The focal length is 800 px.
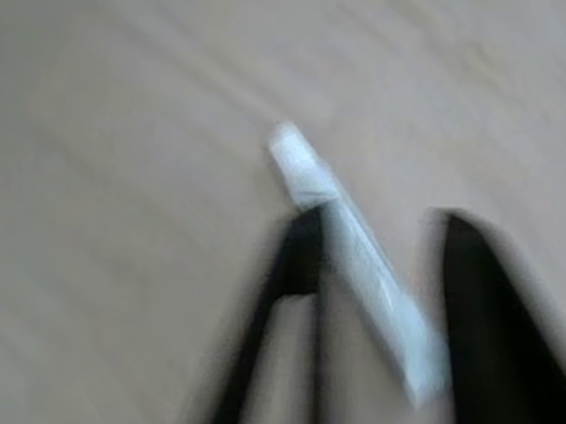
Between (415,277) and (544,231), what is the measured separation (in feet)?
0.136

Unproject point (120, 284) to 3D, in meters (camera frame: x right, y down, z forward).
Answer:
(-0.039, 0.017, 0.192)

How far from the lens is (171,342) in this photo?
18.8cm

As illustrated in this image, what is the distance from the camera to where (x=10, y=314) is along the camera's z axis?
0.606ft

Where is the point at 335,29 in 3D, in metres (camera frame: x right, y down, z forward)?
(0.015, -0.052, 0.231)

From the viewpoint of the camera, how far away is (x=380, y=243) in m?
0.207

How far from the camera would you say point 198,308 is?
193 mm

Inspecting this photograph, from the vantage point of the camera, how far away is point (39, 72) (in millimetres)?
210

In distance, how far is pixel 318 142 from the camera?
0.708 ft

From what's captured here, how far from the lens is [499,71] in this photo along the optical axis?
235 millimetres

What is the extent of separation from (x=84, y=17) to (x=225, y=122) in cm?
4.8

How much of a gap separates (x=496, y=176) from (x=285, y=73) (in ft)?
0.215

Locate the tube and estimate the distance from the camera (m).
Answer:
(363, 274), 0.195 m

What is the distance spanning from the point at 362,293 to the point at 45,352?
7.6 centimetres

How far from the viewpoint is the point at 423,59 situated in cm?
23.3
